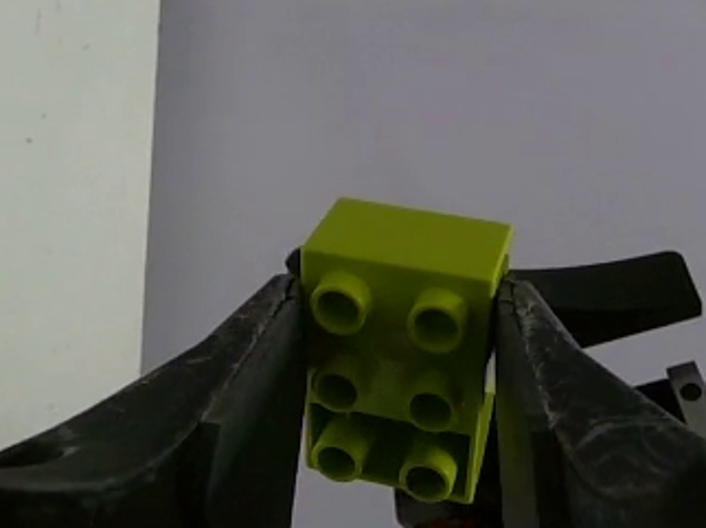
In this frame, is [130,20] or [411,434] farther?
[130,20]

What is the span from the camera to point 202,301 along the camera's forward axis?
2.536 feet

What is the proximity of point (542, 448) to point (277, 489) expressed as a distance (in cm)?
4.9

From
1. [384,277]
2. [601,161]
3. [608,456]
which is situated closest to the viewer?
[608,456]

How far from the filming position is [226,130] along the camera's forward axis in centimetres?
75.4

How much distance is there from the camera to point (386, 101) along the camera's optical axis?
2.404ft

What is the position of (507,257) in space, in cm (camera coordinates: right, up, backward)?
(2.6, 0.1, -14.4)

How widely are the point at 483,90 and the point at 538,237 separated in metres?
0.134

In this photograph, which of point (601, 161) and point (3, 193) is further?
point (601, 161)

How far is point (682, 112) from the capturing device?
2.287ft

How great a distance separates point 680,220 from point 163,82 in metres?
0.460

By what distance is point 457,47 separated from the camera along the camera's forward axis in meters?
0.719

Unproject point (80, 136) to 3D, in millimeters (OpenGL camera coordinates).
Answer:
(-178, 84, -578)

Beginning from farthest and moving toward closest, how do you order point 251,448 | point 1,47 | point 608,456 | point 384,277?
point 1,47, point 384,277, point 251,448, point 608,456

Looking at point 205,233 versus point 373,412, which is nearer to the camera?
point 373,412

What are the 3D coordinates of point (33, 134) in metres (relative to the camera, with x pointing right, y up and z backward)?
(-0.187, 0.077, -0.520)

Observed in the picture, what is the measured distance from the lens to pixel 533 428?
8.6 centimetres

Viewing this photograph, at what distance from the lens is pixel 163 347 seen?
2.567 feet

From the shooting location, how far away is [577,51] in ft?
2.313

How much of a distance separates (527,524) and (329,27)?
2.233ft

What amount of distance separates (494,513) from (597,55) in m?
0.546

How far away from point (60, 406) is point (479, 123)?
1.278ft

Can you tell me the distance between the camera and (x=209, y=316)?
77.4 cm
